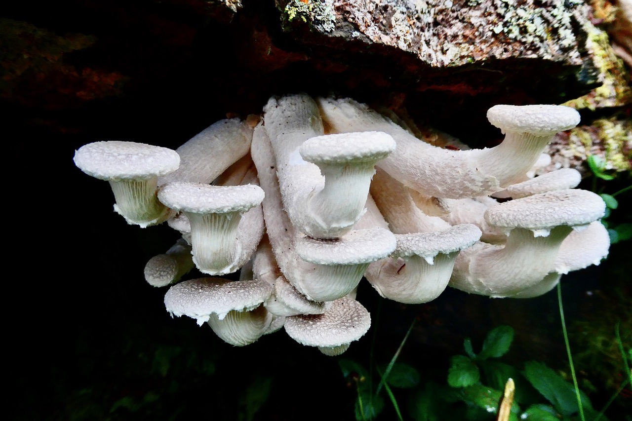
(1) Please estimate the real-world length of the brown-tinged mushroom cap located at (548,210), taking its longest visible dimension.
1: 0.065 meters
2: 0.032 meters
Solution: 1
(2) What's the grasp width for the white mushroom located at (457,164)?
1: 0.028 meters
2: 0.054 meters
Solution: 2
(3) Now find how far the brown-tinged mushroom cap located at (548,210) is from the white mushroom located at (457,164).
1: 0.195 meters
2: 0.053 meters
3: 0.126 meters
4: 0.081 meters
Solution: 2
